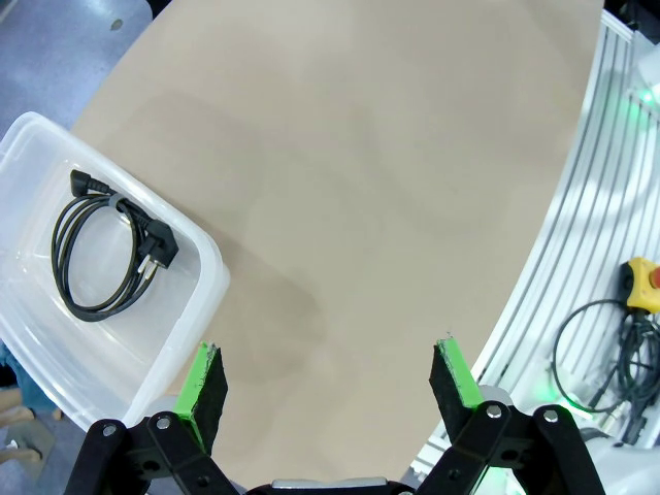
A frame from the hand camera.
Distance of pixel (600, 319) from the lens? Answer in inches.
The distance from the camera to pixel (600, 319) is 19.6 in.
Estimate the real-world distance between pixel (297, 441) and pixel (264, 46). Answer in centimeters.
The segment joining pixel (297, 441) and pixel (264, 46) has a length of 46.5 cm.
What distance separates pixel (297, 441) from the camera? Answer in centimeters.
Pixel (297, 441) has a depth from the camera of 35.5 cm.
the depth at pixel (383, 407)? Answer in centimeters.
Measured from the camera, pixel (383, 407) is 35.7 cm away.
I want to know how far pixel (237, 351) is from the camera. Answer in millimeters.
The camera sees pixel (237, 351) at a depth of 371 mm.
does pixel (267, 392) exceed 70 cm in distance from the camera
No
